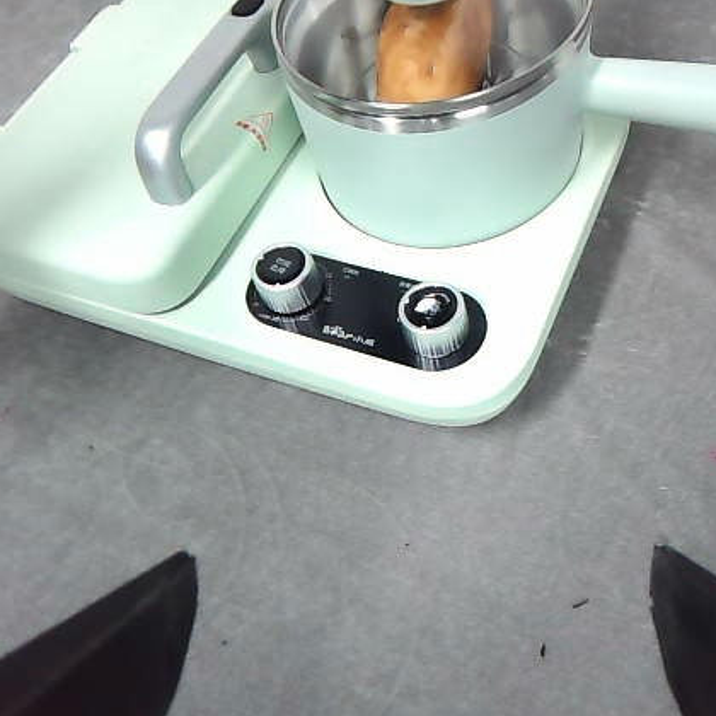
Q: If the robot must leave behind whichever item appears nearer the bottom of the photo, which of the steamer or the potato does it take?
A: The potato
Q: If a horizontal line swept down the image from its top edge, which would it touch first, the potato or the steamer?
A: The potato
